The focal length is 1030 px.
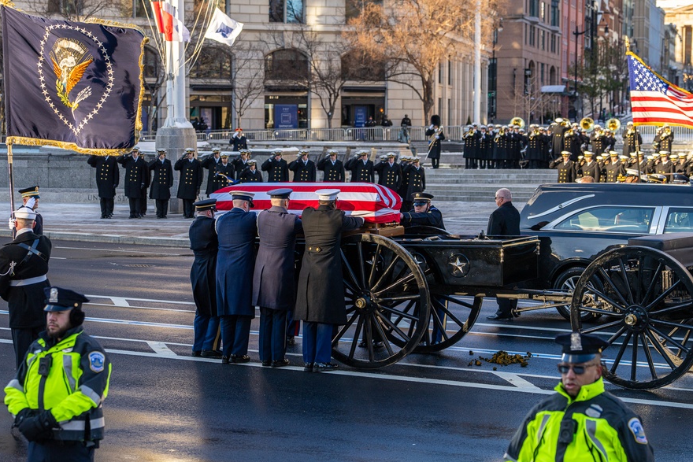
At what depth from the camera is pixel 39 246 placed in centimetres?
882

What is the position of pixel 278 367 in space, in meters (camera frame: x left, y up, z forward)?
(0.71, -1.42, 10.75)

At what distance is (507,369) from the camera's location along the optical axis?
10704 mm

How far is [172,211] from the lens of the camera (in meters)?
30.3

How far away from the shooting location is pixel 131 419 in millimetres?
8807

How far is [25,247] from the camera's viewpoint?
873cm

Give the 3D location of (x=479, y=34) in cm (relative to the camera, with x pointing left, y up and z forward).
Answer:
(-635, 942, 4929)

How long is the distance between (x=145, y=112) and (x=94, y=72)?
158 ft

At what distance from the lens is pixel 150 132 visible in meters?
51.9

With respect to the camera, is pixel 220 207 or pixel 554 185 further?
pixel 554 185

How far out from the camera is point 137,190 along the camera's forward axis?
94.8 ft

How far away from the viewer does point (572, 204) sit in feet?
44.6

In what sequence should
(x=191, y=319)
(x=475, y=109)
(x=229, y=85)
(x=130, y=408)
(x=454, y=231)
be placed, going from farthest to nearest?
1. (x=229, y=85)
2. (x=475, y=109)
3. (x=454, y=231)
4. (x=191, y=319)
5. (x=130, y=408)

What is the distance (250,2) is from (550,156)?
32179mm

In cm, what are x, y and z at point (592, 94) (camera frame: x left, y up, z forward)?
(-1885, 1044, 7894)

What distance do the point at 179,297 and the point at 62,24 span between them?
4.29 metres

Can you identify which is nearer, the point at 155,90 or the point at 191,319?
the point at 191,319

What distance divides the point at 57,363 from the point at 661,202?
30.8ft

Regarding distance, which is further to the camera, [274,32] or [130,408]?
[274,32]

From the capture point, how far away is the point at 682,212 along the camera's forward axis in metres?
12.9

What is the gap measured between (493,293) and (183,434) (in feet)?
12.0

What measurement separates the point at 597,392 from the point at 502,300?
9.16 meters

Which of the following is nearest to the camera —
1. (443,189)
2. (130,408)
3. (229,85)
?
(130,408)
